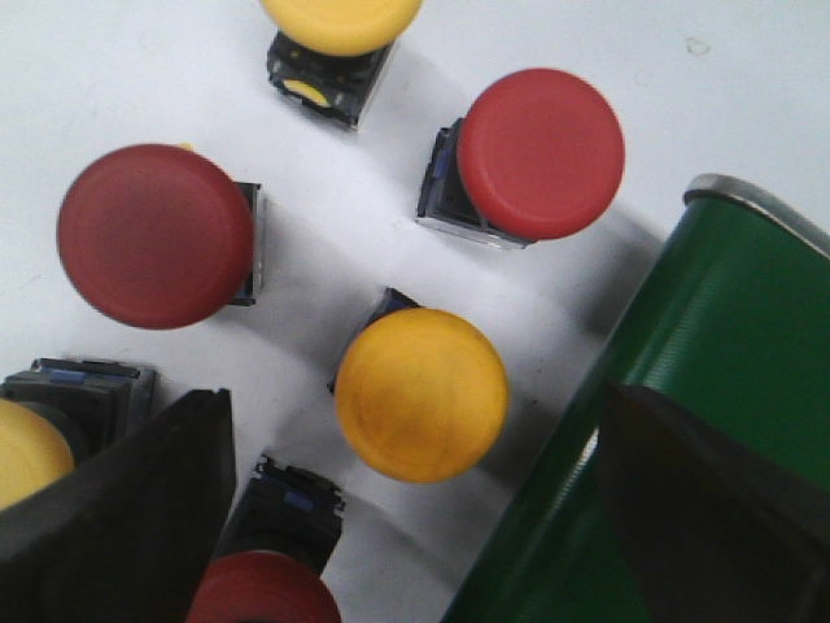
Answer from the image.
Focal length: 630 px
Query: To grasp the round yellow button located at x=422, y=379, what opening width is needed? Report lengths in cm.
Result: 3.8 centimetres
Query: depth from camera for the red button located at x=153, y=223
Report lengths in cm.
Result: 12.9 centimetres
